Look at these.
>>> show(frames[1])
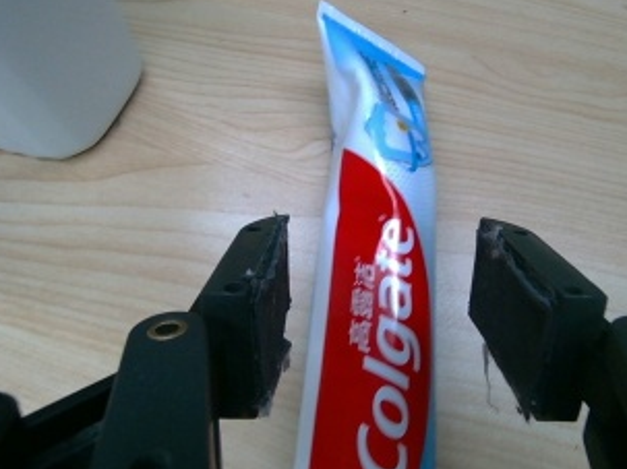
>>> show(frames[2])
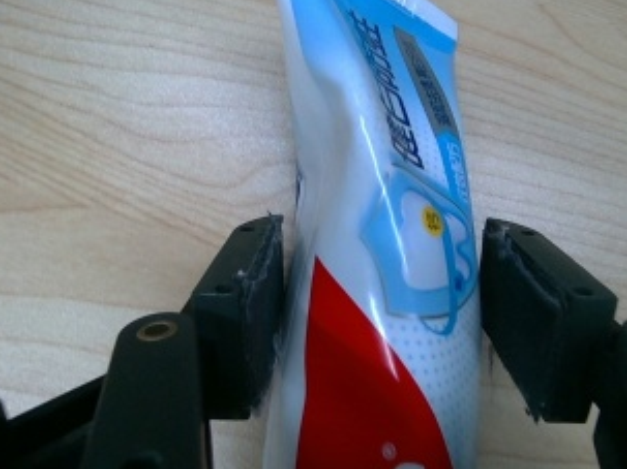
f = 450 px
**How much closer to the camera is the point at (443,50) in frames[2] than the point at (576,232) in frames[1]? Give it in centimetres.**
7.6 centimeters.

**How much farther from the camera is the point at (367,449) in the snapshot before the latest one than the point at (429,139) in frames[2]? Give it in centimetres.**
2.0 centimeters.

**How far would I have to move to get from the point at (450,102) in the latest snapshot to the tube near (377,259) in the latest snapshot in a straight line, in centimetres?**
3.5 centimeters.

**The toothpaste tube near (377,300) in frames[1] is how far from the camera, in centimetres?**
12.1 centimeters.

